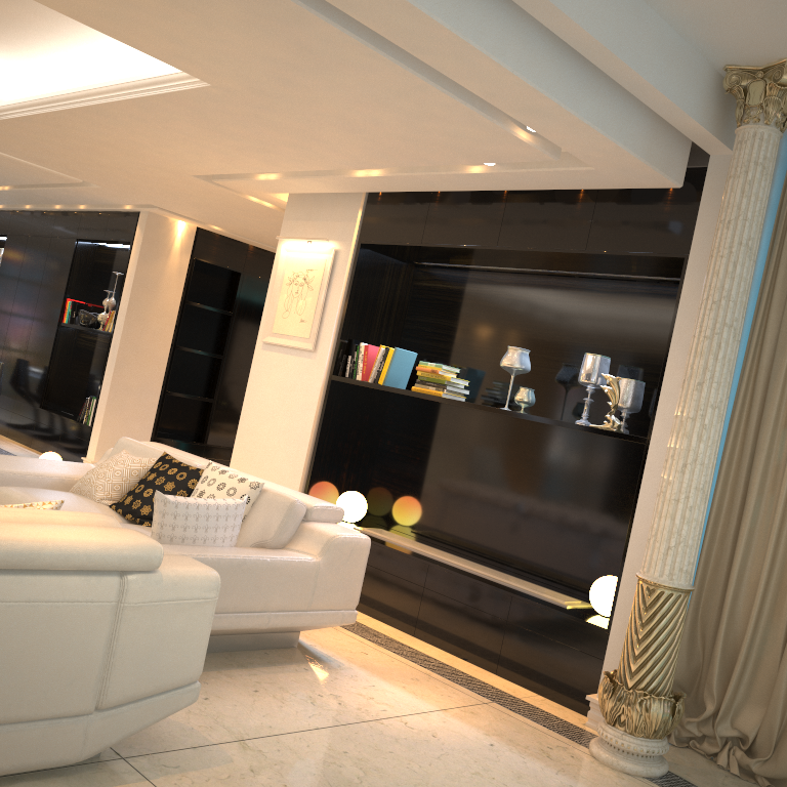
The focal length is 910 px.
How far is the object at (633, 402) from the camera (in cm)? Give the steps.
Edges: (627, 378), (627, 433)
Physical size ≈ 30.6 cm
Apparent size = 433 - 378 = 55 px
Depth = focal length × physical size / apparent size = 910 × 30.6 / 55 = 506.3 cm
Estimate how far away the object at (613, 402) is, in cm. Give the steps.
Edges: (612, 375), (608, 429)
Physical size ≈ 28.4 cm
Apparent size = √((612 - 608)² + (429 - 375)²) = 54 px
Depth = focal length × physical size / apparent size = 910 × 28.4 / 54 = 478.6 cm
